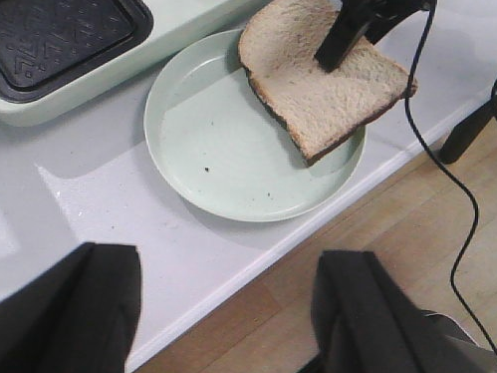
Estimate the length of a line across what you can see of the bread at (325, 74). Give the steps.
Actual span ≈ 13.5 cm
Endpoints: (271, 3), (362, 124)
Span in pixels = √((362 − 271)² + (124 − 3)²) = 151 px
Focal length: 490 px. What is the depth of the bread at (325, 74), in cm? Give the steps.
Distance = focal length × actual span ÷ span in pixels = 490 × 13.5 ÷ 151 = 43.8 cm
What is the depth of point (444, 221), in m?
1.248
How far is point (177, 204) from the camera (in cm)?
40.2
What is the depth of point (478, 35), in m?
0.475
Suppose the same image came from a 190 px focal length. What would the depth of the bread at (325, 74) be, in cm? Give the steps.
Distance = focal length × actual span ÷ span in pixels = 190 × 13.5 ÷ 151 = 17.0 cm
